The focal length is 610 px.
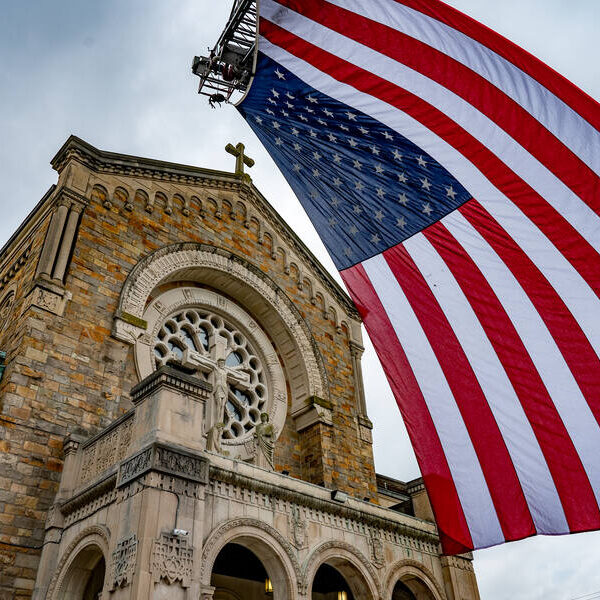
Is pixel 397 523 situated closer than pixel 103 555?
No

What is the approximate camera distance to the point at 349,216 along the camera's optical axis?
9305 mm

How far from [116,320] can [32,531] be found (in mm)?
4134

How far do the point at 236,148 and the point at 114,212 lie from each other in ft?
19.5

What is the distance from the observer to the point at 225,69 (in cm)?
1305

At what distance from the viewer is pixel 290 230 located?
17.9m

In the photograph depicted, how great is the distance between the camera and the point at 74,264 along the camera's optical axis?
12078 millimetres

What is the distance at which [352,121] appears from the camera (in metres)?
8.80

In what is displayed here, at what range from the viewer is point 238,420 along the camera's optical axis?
14.0 metres

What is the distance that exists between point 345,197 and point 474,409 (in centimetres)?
362

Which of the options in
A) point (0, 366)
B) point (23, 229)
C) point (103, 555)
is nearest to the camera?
point (103, 555)

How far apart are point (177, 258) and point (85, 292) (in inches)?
108

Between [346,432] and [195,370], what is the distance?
433cm

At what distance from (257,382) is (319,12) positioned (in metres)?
8.73

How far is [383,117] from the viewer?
849 centimetres

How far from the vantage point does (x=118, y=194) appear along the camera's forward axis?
13875mm

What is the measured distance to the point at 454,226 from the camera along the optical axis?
8.38 meters

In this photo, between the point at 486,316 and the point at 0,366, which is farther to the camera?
the point at 0,366

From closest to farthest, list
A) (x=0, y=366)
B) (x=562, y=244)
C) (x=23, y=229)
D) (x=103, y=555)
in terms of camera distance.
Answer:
(x=562, y=244) < (x=103, y=555) < (x=0, y=366) < (x=23, y=229)

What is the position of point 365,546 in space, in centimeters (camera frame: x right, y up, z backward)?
(112, -420, -1034)

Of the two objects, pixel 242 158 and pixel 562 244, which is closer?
pixel 562 244

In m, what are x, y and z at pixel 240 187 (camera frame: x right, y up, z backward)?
(-1.69, 3.19, -17.20)

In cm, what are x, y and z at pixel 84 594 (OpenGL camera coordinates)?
(-347, -475, -977)
